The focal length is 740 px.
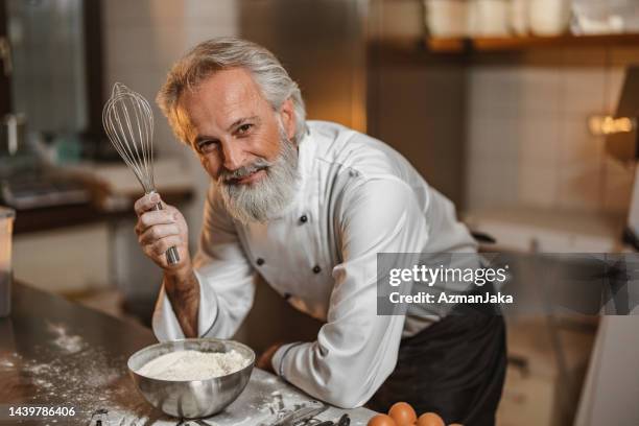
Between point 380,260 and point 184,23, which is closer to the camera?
point 380,260

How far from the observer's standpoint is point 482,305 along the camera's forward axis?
5.79 ft

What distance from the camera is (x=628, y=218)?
2.26 metres

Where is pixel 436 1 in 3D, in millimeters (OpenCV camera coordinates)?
(467, -841, 2951)

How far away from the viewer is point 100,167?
3.21m

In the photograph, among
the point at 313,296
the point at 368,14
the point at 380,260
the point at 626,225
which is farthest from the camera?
the point at 368,14

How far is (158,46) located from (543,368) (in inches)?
84.9

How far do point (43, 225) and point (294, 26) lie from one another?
1289 millimetres

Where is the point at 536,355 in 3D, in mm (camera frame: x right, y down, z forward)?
(767, 504, 2625)

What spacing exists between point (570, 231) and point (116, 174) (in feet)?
6.04

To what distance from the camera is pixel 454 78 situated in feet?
10.6

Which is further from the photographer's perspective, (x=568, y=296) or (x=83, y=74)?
(x=83, y=74)

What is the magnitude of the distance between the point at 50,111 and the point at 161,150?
616 millimetres

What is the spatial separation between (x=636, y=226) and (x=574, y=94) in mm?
998

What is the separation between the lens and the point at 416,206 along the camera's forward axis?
4.82 ft

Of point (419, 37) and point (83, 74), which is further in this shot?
point (83, 74)

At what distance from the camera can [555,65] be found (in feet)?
10.1

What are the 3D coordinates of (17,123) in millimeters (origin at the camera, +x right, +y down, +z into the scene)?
(-1324, -391, 3248)

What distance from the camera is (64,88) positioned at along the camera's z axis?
365 cm

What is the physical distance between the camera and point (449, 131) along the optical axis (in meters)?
3.25

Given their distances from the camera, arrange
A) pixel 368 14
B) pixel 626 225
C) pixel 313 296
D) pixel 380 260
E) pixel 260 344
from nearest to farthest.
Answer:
pixel 380 260
pixel 313 296
pixel 626 225
pixel 368 14
pixel 260 344

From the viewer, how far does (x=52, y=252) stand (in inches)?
125

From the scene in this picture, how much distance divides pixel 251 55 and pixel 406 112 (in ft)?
5.52
